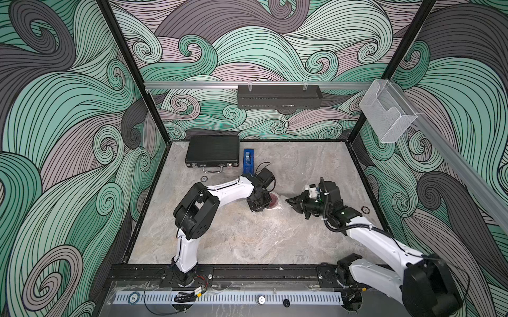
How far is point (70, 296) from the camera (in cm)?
60.2
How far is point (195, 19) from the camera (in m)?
0.78
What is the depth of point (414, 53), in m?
0.80
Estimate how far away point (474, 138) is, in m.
0.59
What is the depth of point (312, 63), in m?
0.91
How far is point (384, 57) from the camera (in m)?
0.88
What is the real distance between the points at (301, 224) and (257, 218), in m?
0.21
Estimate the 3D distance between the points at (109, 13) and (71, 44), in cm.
24.0
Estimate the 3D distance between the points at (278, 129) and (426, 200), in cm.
77.8
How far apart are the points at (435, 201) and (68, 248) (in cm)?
125.7
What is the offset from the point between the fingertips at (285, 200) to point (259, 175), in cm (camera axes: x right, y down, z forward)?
-11.2, -11.0, -5.2
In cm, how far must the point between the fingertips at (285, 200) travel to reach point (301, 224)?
17.2
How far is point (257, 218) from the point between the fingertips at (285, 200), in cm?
18.5
